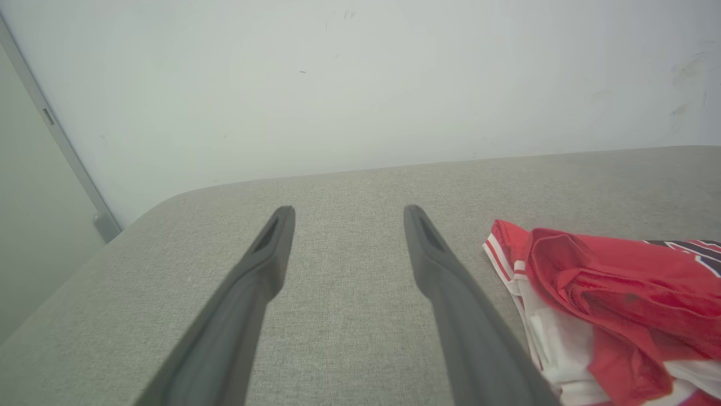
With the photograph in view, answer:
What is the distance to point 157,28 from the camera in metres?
0.538

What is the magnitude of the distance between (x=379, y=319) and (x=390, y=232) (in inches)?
4.28

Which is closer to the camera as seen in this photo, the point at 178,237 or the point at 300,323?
the point at 300,323

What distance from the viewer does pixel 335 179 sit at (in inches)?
18.60

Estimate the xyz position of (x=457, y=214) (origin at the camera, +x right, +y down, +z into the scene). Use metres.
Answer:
(0.117, 0.026, 0.328)

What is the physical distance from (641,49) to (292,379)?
84.7 cm

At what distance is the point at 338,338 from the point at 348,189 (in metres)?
0.241

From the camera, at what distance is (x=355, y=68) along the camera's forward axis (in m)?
0.571

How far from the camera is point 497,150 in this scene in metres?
0.652

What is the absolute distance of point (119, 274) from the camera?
0.311 m

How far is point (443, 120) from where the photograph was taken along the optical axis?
2.034 feet

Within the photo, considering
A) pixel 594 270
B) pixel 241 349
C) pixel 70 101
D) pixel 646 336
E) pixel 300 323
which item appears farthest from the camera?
pixel 70 101

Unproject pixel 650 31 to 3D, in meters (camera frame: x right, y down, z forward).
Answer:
(0.597, -0.333, 0.523)

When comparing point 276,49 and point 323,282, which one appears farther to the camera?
point 276,49

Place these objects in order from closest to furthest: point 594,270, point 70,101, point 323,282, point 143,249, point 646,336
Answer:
1. point 646,336
2. point 594,270
3. point 323,282
4. point 143,249
5. point 70,101

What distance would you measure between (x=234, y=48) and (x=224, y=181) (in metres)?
0.317

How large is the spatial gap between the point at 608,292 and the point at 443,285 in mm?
160

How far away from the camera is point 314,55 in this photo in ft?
1.839

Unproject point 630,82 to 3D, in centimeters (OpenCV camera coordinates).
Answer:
(59.2, -24.2, 57.2)

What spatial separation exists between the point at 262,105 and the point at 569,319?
627mm

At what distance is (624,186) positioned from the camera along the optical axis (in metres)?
0.347

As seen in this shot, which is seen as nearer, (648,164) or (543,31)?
(648,164)

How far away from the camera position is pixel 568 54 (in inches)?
21.70
